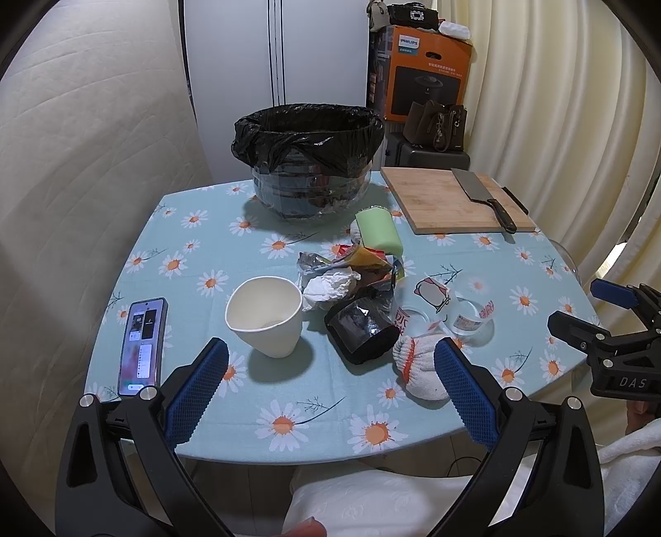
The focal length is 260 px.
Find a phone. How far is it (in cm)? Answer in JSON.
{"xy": [142, 345], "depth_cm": 28.4}
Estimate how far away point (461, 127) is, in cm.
96.2
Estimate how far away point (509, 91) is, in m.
0.680
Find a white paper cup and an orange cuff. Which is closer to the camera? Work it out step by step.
White paper cup: pixel (265, 316), depth ≈ 28.7 cm
Orange cuff: pixel (407, 363), depth ≈ 25.1 cm
Compare the depths: 25.1 < 28.7
Closer to the camera: orange cuff
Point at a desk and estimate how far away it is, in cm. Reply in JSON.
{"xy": [256, 231], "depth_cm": 46.0}
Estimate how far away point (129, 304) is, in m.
0.340
